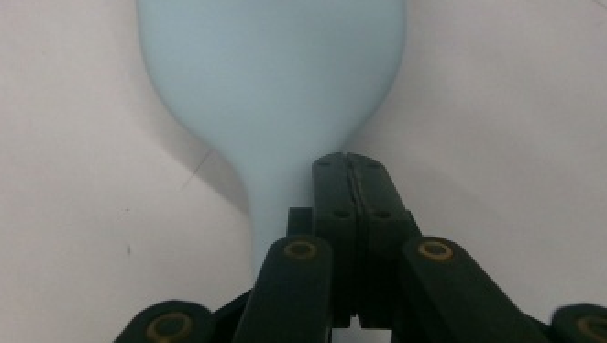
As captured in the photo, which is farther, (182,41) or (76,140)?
(76,140)

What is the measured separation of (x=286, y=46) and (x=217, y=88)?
0.072ft

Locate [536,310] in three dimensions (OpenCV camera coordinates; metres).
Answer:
(0.079, 0.047, 0.132)

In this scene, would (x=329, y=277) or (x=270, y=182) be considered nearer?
(x=329, y=277)

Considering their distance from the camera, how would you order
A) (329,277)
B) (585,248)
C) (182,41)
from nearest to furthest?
(329,277) < (182,41) < (585,248)

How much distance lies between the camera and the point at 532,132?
0.135m

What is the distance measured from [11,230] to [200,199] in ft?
0.218

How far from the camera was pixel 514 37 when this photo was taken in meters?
0.136

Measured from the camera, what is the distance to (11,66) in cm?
14.1

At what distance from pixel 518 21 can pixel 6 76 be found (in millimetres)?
179

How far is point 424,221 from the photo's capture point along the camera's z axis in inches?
5.30

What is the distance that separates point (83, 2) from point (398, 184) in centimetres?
12.7

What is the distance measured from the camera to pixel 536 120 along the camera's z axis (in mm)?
135

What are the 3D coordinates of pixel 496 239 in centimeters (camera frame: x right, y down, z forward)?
(6.6, 2.3, 13.4)

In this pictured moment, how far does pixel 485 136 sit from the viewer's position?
13.5 cm

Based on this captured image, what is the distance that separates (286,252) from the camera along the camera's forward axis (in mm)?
72

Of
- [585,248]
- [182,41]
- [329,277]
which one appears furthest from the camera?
[585,248]

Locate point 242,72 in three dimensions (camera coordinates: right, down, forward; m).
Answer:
(-0.016, -0.027, 0.109)

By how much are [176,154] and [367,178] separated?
0.239ft

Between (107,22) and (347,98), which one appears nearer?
(347,98)

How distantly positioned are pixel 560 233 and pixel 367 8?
0.099 metres

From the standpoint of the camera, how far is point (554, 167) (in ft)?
0.439

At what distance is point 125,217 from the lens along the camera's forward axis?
0.138 m
